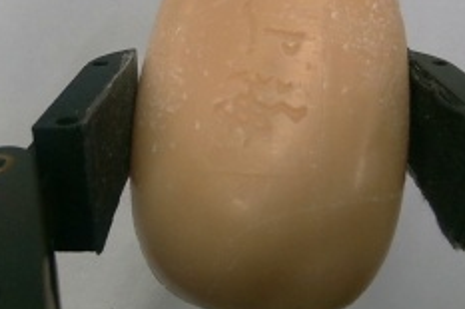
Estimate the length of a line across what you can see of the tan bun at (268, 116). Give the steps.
True span ~ 5.6 cm
Opposite edges: (138, 106), (409, 127)
Span in pixels = sqrt((409 - 138)**2 + (127 - 106)**2) = 272 px
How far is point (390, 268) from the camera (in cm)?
15.0
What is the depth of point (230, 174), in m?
0.077
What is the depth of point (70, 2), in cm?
17.4
